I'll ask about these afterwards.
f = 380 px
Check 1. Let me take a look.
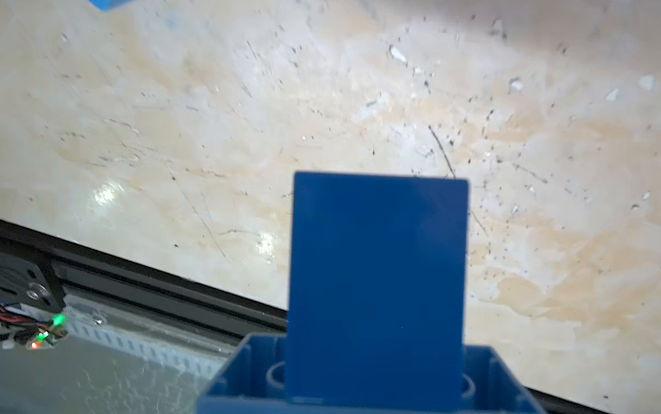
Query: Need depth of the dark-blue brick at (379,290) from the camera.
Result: 6.9 centimetres
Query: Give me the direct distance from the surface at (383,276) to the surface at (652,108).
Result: 14.5 centimetres
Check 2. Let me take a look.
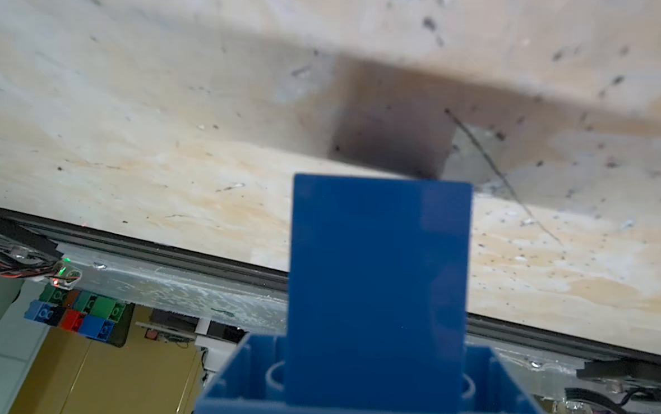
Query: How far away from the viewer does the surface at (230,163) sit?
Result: 11.4 centimetres
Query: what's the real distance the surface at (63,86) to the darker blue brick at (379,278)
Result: 8.9 centimetres
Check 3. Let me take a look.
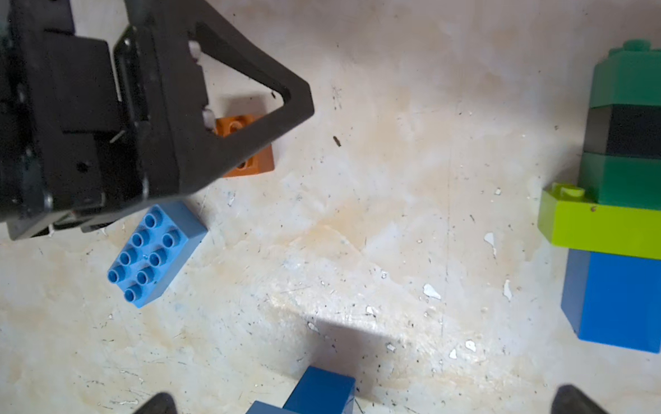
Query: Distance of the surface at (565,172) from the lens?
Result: 17.9 centimetres
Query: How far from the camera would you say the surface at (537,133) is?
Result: 18.1 centimetres
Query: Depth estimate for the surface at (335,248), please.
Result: 22.8 centimetres
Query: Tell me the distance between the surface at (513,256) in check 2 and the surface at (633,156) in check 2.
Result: 6.2 centimetres
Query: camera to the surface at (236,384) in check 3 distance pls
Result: 26.8 centimetres
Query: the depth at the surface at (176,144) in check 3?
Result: 11.6 centimetres
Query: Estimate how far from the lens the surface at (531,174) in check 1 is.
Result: 16.8 centimetres
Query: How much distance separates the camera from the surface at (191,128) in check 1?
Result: 20.4 centimetres
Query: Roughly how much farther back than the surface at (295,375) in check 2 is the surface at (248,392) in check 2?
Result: 2.6 centimetres
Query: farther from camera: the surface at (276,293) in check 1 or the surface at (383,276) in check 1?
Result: The surface at (276,293) in check 1
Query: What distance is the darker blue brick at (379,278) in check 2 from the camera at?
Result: 6.8 centimetres
